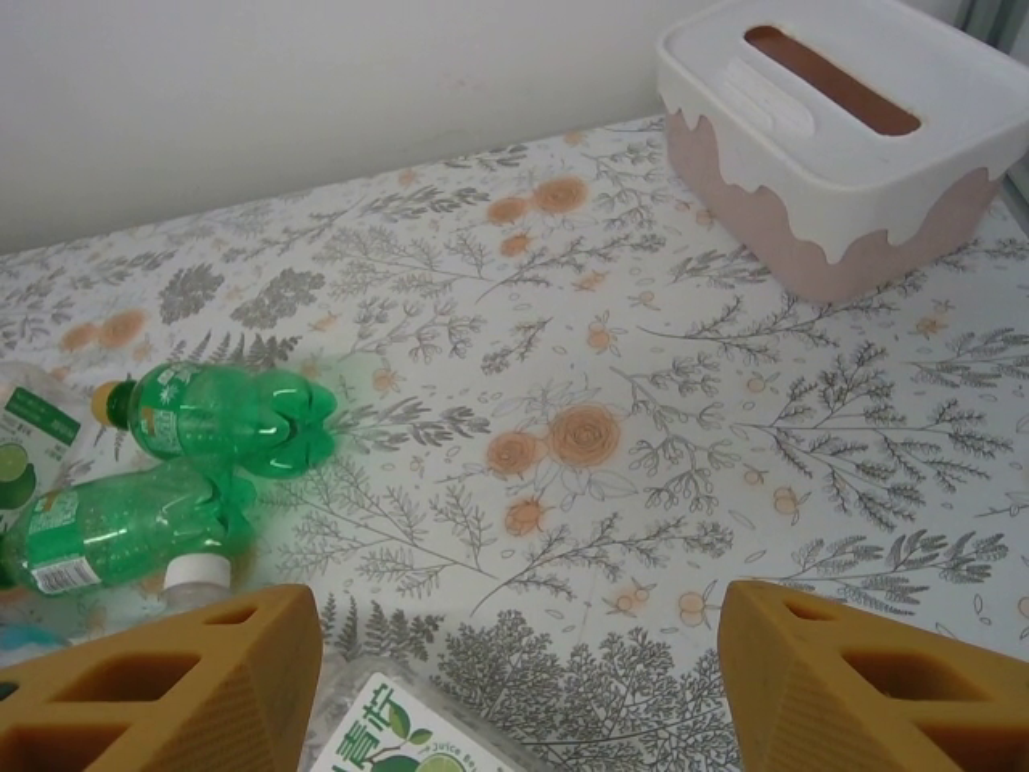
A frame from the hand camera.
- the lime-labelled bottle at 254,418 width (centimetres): 5.3
